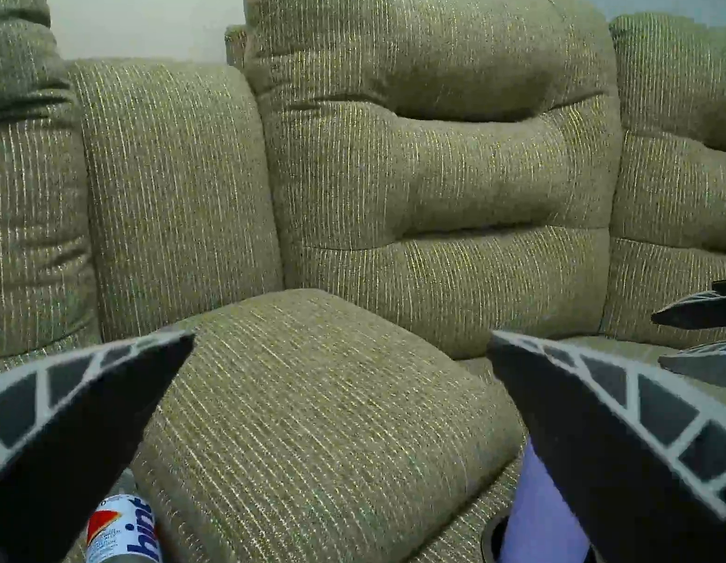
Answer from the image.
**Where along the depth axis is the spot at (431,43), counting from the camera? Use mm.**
The depth of the spot at (431,43) is 665 millimeters.

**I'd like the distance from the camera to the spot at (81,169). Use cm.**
The z-distance from the camera to the spot at (81,169) is 46.3 centimeters.

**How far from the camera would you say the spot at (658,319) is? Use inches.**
The spot at (658,319) has a depth from the camera of 15.2 inches.

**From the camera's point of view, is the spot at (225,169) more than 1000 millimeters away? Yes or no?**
No

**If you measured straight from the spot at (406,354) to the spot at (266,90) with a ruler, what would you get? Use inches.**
The spot at (406,354) and the spot at (266,90) sit about 17.9 inches from each other.

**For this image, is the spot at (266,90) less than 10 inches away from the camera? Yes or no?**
No

